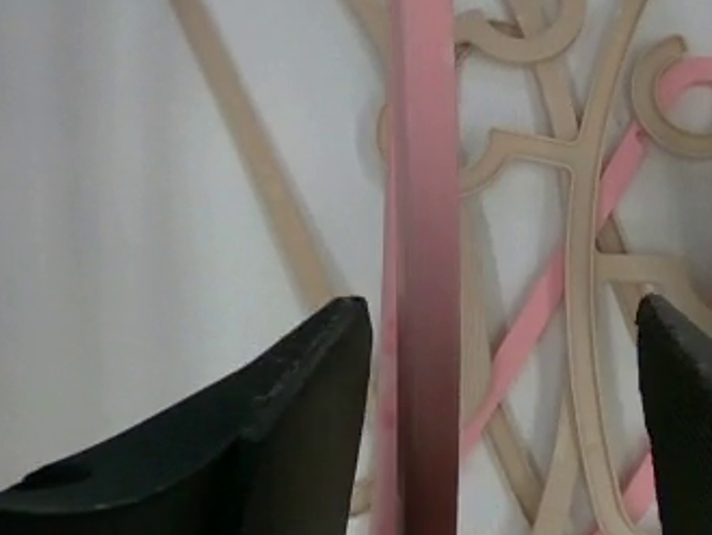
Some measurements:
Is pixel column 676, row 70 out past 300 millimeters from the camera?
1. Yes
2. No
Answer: 1.
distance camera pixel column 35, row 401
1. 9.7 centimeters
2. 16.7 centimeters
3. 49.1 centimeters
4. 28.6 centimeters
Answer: 3.
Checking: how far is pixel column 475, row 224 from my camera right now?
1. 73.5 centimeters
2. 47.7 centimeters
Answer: 2.
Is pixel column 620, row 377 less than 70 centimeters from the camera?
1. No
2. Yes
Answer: 2.
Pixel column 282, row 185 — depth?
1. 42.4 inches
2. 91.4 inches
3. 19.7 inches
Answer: 3.
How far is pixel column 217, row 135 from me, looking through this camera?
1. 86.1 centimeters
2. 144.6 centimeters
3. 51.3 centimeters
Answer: 3.
